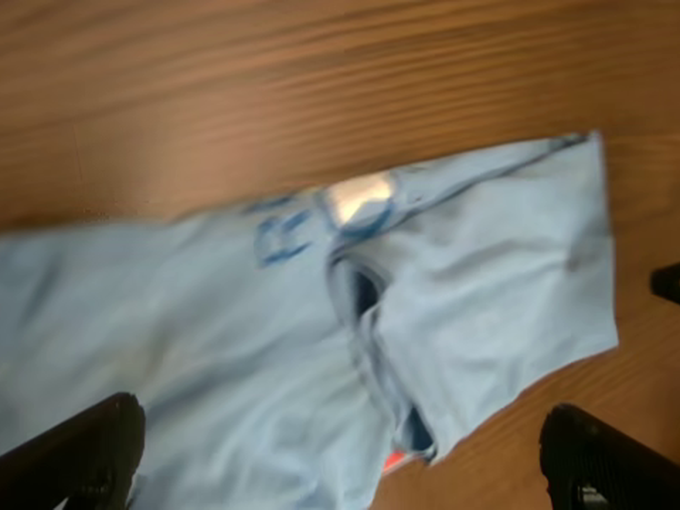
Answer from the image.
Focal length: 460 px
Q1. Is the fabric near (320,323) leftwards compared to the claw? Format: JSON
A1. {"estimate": true}

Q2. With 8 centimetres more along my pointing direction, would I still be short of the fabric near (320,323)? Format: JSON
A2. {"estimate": true}

